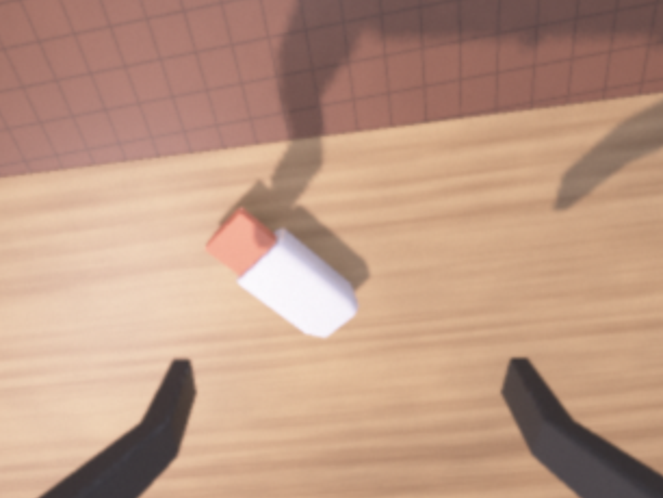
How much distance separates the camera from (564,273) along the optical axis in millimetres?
164

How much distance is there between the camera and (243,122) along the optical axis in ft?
0.428

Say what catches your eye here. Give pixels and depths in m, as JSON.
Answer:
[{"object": "plug", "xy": [284, 273], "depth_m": 0.143}]

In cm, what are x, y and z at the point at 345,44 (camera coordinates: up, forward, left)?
(5.6, 12.1, -0.4)

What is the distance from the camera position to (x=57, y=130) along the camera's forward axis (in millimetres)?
129

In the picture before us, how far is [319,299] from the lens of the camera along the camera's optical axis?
149 millimetres

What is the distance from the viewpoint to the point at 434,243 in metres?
0.155

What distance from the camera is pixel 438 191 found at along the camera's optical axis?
0.475ft

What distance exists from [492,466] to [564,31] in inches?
7.67

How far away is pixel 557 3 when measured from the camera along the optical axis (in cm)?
11.9

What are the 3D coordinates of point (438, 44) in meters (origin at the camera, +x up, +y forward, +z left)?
(0.057, 0.122, -0.029)

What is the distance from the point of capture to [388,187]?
0.143 m

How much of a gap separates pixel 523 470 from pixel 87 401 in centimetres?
20.9
